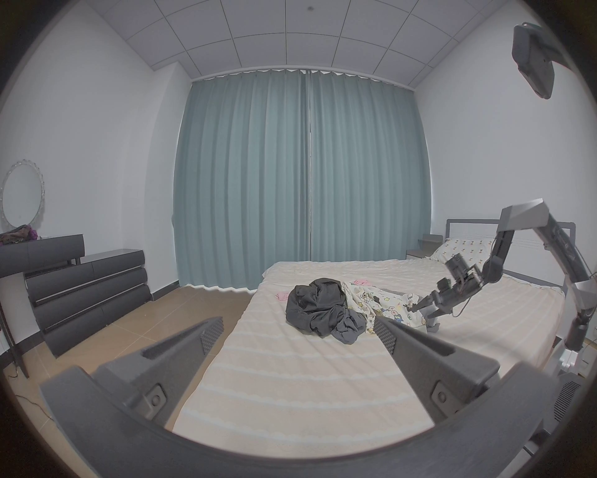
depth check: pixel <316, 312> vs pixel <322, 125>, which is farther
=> pixel <322, 125>
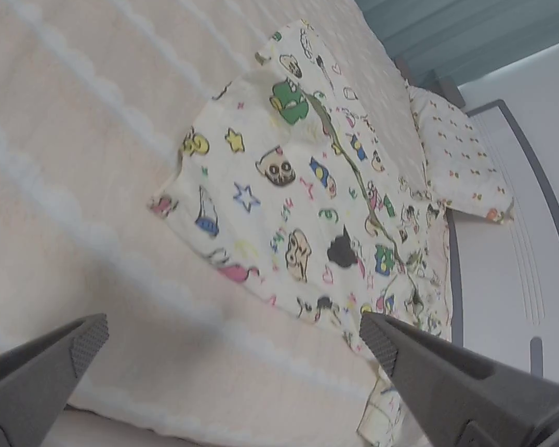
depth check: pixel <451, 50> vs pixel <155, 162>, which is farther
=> pixel <451, 50>
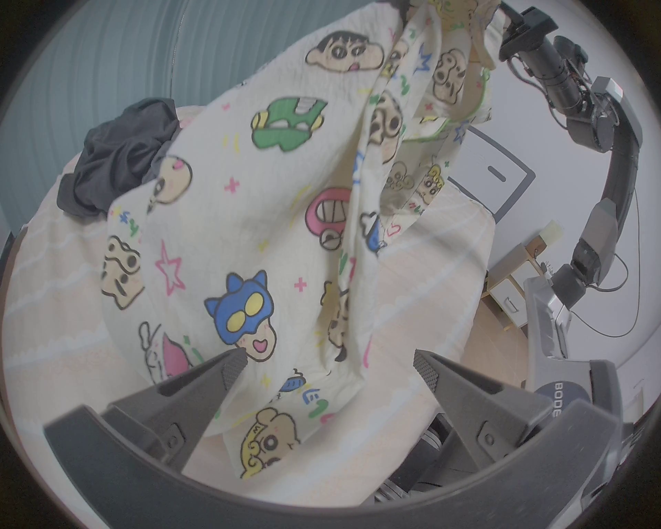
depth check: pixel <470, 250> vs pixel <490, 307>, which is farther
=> pixel <490, 307>
